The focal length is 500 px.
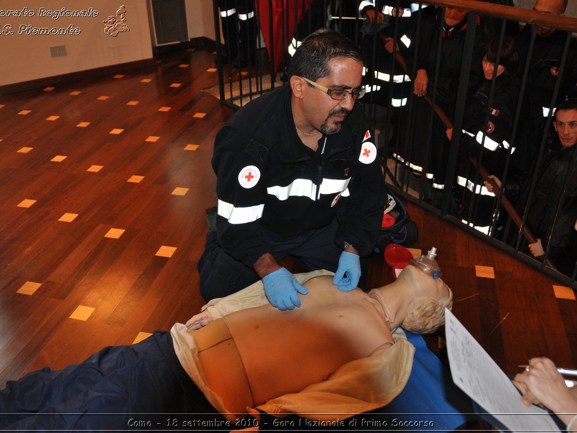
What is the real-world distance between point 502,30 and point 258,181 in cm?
144

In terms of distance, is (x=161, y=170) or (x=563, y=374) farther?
(x=161, y=170)

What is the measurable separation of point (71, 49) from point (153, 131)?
1.82 m

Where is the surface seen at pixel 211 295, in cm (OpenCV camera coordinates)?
(-36, 37, 233)

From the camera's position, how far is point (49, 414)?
1.56m

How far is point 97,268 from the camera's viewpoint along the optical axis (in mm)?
2712

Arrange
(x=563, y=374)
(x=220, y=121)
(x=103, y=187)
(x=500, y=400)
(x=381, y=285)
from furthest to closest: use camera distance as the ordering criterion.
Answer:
(x=220, y=121)
(x=103, y=187)
(x=381, y=285)
(x=563, y=374)
(x=500, y=400)

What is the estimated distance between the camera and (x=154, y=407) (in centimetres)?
163

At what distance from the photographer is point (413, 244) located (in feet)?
9.40

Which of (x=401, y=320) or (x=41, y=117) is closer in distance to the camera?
(x=401, y=320)

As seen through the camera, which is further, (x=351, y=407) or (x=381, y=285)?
(x=381, y=285)

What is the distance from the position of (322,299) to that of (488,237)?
137 centimetres

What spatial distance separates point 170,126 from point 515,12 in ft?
9.45

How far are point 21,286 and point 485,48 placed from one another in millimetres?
3007

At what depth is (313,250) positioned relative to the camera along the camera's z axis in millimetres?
2418

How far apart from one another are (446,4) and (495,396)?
2.09 meters

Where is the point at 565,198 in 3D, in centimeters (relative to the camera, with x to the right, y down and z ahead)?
(133, -9, 240)

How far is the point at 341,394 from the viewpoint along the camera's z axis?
161cm

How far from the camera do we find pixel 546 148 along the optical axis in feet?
10.3

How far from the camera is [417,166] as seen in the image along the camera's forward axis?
3.78 m

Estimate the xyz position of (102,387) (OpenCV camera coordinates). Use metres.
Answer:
(-0.62, 0.57, 1.66)

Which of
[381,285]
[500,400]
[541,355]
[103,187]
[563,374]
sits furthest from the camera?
[103,187]

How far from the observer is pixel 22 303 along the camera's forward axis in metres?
2.47
